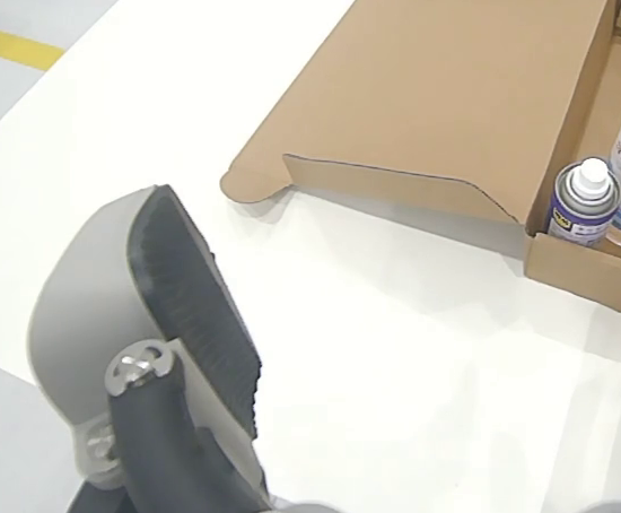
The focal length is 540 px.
Q1. Checking: how far is the small spray can at (584, 208) from my camera right now?
A1. 308 mm.

Q2. Who is nearer to the camera, pixel (592, 356) or pixel (9, 324)?
A2. pixel (592, 356)

Q3. Depth comparison between pixel (303, 111) and pixel (513, 444): which is farther?
A3. Probably pixel (303, 111).

Q4. Which object has the greater depth, pixel (76, 2) or pixel (542, 0)?
A4. It would be pixel (76, 2).

Q5. Say the depth of pixel (138, 128).
A5. About 554 mm from the camera.

